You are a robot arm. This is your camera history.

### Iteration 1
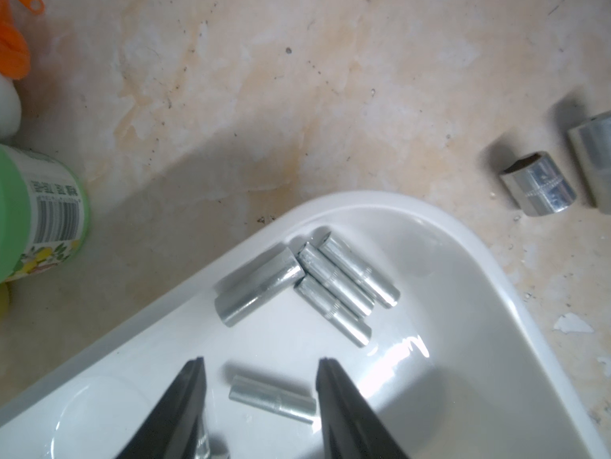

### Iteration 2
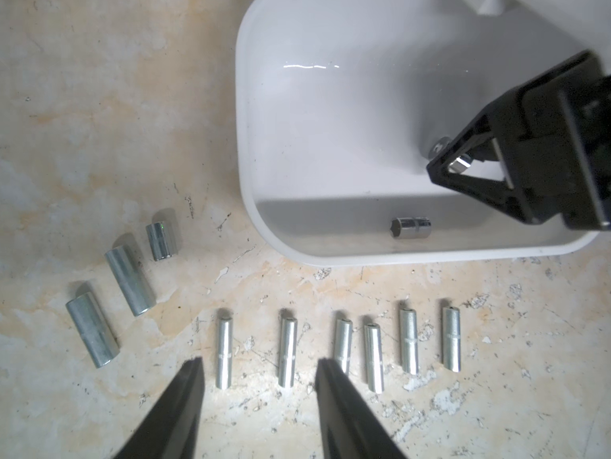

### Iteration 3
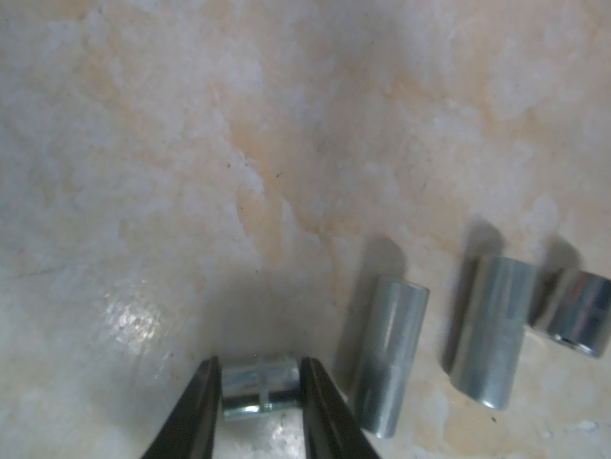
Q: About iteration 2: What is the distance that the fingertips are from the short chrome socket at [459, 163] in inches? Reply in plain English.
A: 6.8 inches in a straight line.
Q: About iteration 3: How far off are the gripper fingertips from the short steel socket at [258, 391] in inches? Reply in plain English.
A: Approximately 0.3 inches.
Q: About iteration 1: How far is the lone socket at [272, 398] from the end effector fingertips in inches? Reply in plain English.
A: The fingertips are 2.7 inches from the lone socket at [272, 398].
